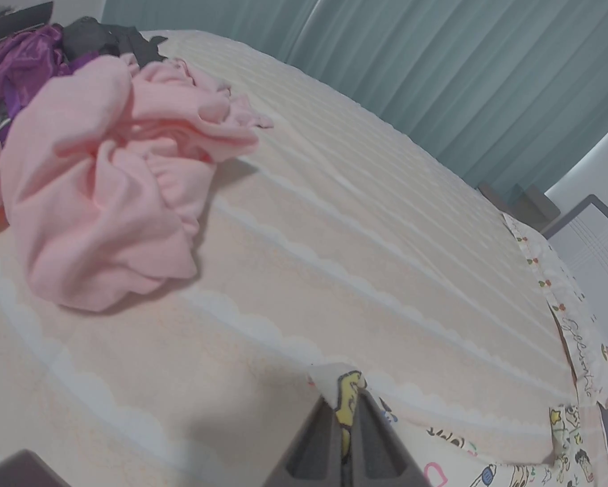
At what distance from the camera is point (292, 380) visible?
118mm

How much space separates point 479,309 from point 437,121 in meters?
1.144

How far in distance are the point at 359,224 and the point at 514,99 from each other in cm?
133.1

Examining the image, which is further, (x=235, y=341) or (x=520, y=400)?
(x=520, y=400)

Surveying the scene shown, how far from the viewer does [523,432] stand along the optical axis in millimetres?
130

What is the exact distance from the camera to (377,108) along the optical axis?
1.068 metres

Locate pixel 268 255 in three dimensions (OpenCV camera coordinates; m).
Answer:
(-0.027, 0.009, 0.173)

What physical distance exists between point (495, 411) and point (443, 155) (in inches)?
51.09

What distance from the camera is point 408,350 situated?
0.525 ft

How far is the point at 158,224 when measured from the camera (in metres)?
0.104

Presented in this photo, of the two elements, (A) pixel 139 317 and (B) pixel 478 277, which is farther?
(B) pixel 478 277

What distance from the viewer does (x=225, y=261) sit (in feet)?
0.510

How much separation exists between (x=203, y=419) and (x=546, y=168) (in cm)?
176.4

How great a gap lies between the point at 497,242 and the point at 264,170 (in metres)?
0.624

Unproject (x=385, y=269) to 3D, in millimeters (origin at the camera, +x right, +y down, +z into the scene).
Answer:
(80, 25, 216)

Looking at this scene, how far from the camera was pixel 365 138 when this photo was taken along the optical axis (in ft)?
1.659

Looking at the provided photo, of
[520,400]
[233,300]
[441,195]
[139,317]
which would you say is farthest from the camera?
[441,195]

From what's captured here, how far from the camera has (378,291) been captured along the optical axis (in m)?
0.192

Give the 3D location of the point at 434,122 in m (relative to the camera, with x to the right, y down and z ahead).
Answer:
(0.648, -0.648, 1.012)

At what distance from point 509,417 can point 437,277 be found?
0.185 meters

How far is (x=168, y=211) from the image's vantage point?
0.110 m

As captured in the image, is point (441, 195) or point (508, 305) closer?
point (508, 305)

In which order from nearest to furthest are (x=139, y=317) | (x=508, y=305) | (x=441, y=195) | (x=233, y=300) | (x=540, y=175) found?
1. (x=139, y=317)
2. (x=233, y=300)
3. (x=508, y=305)
4. (x=441, y=195)
5. (x=540, y=175)
